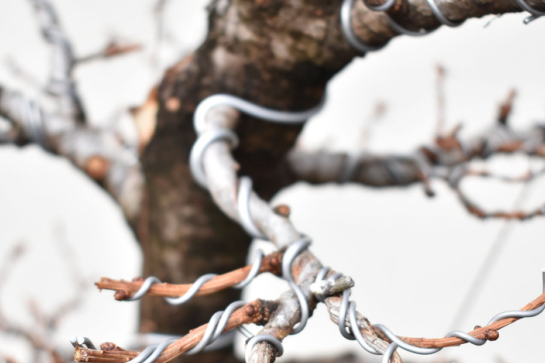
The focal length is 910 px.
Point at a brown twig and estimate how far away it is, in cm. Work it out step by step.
Location: (181, 343)
Opposite edges: (75, 360), (273, 310)
Apparent size = √((273 − 75)² + (360 − 310)²) = 204 px
Physical size ≈ 6.5 cm
Depth = focal length × physical size / apparent size = 910 × 6.5 / 204 = 29.0 cm
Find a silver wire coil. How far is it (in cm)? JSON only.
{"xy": [162, 345], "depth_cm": 28.2}
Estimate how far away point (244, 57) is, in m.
0.416
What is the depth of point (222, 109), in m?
0.413
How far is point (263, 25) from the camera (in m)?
0.404
